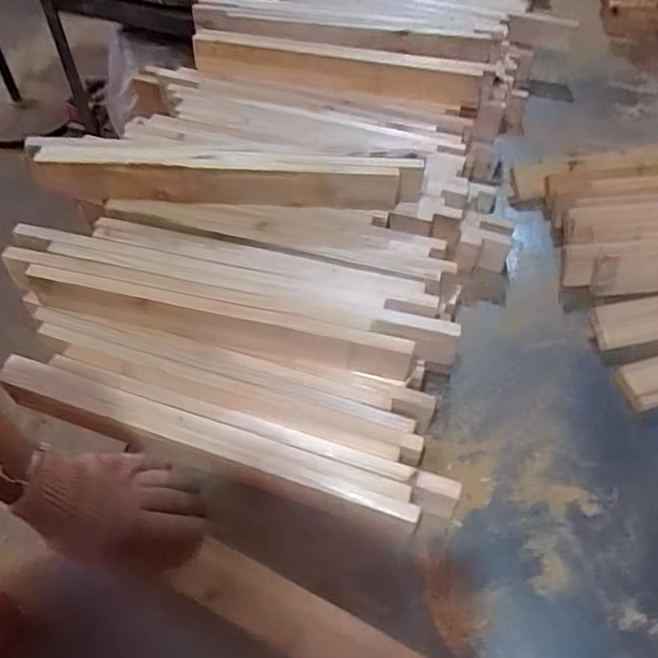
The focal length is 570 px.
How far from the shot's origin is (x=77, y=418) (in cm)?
67.6

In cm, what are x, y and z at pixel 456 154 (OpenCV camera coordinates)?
(20.0, -27.3, 89.3)

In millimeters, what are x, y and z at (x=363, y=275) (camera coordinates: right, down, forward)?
(43, -68, 719)

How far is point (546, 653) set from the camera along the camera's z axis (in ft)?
1.85

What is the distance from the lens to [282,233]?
767 mm

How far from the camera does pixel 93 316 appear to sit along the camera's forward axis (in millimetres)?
729

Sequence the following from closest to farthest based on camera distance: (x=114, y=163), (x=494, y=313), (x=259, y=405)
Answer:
1. (x=259, y=405)
2. (x=114, y=163)
3. (x=494, y=313)

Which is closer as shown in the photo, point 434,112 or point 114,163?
point 114,163

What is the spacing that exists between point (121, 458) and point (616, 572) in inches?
21.62

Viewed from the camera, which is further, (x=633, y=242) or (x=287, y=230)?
(x=633, y=242)

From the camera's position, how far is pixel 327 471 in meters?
0.61

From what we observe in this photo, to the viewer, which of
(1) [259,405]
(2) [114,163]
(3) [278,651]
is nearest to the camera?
(3) [278,651]

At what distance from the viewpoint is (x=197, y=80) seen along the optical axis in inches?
39.23

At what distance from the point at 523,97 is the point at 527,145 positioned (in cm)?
14.5

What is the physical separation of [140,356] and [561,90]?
41.59 inches

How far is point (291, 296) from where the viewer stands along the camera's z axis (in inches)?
27.25

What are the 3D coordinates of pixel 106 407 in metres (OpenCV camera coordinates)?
(-0.254, 0.090, 0.649)

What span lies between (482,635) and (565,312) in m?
0.47

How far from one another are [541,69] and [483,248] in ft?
2.69

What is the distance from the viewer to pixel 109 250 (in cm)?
72.5

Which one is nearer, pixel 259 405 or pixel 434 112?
pixel 259 405

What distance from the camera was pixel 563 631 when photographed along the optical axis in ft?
1.89

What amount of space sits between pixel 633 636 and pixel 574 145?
82.8cm
